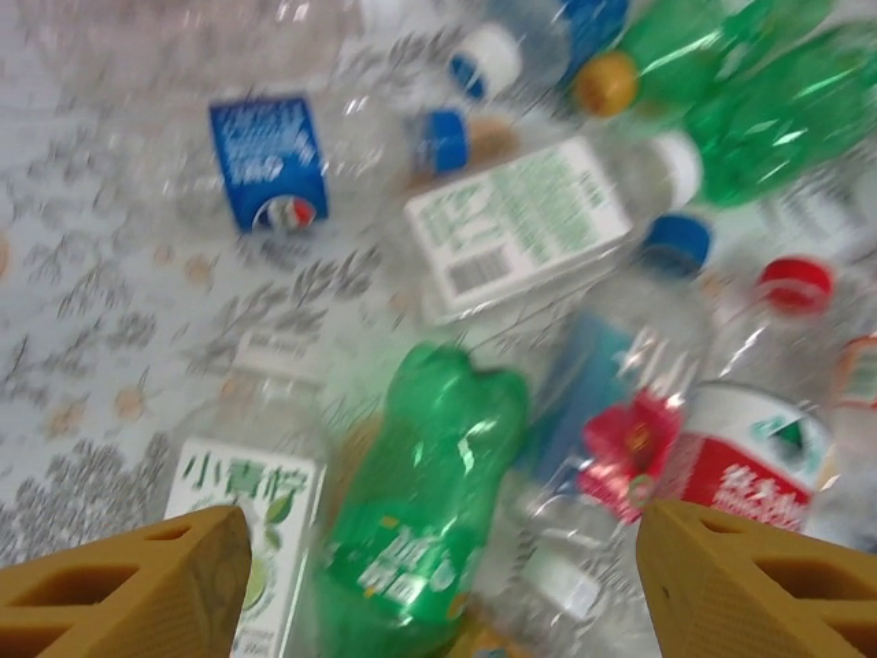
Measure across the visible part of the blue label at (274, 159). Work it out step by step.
Actual size ~ 4.2 cm
Endpoints: (220, 169), (321, 152)
Size in pixels = sqrt((321 - 220)**2 + (169 - 152)**2) = 102 px
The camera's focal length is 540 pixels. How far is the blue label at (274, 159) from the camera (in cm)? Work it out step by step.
Distance from the camera = focal length * actual size / size in pixels = 540 * 4.2 / 102 = 22.2 cm
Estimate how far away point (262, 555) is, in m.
0.204
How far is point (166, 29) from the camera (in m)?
0.287
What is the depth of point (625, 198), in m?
0.255
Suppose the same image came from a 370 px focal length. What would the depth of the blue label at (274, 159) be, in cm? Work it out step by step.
Distance from the camera = focal length * actual size / size in pixels = 370 * 4.2 / 102 = 15.2 cm
